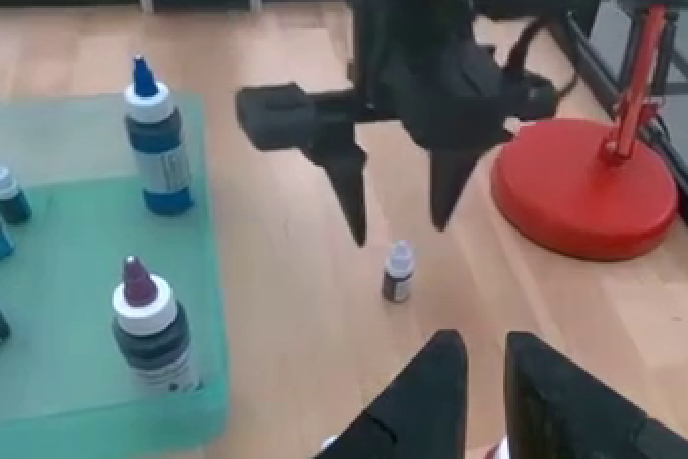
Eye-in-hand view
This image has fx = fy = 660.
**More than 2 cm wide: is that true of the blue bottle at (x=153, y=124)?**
yes

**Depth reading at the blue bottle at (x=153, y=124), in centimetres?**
42.0 cm

